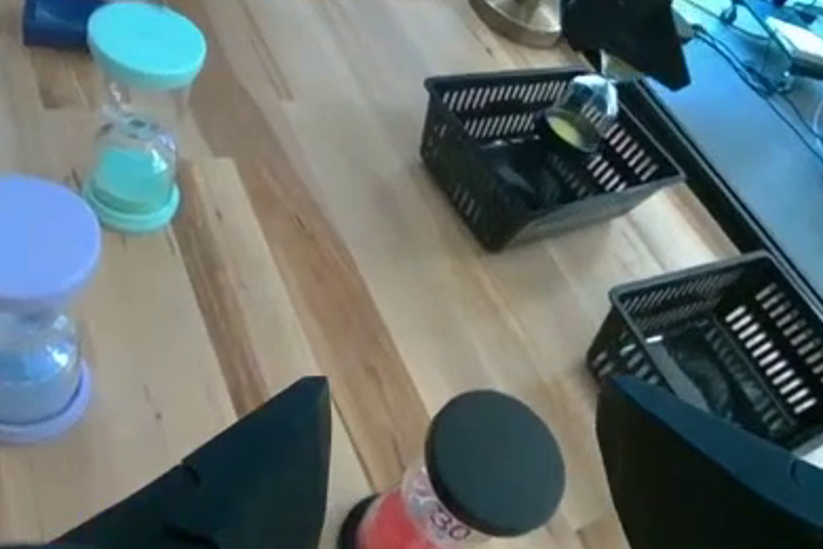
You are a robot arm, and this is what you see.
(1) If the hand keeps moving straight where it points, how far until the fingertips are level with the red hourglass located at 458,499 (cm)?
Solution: approx. 6.7 centimeters
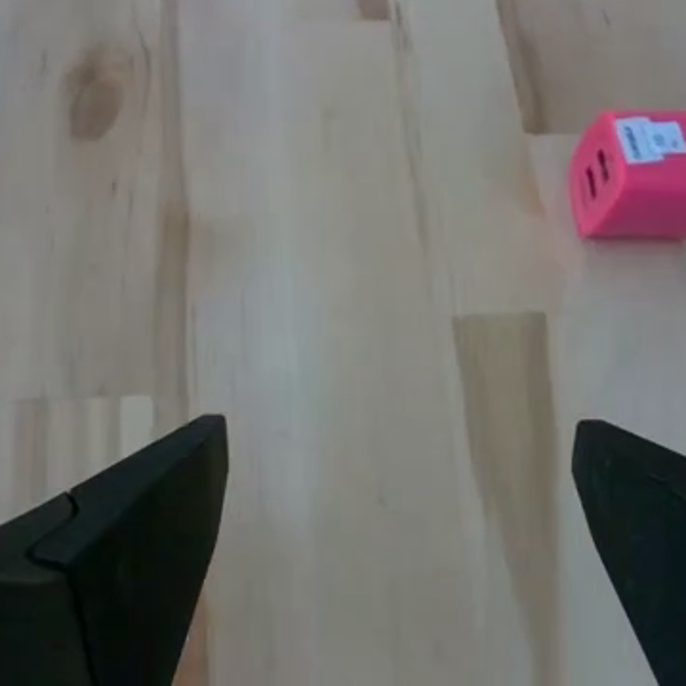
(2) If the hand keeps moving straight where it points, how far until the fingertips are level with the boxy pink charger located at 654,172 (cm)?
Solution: approx. 9.7 centimeters
